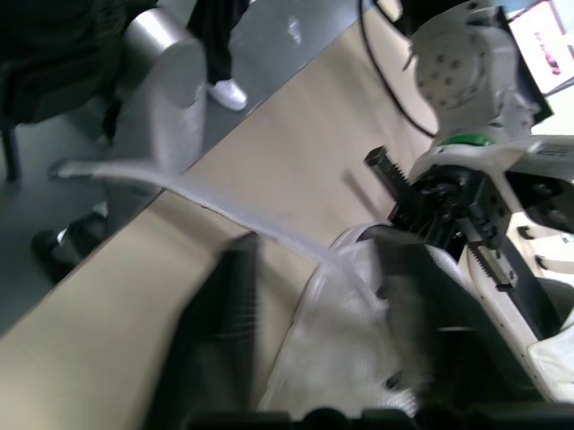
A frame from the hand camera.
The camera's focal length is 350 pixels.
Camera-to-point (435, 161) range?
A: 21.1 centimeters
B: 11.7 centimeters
A
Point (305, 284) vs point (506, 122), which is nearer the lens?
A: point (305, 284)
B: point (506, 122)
A
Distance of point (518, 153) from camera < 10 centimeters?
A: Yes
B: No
B
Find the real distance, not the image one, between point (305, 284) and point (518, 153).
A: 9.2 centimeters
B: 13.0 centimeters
B
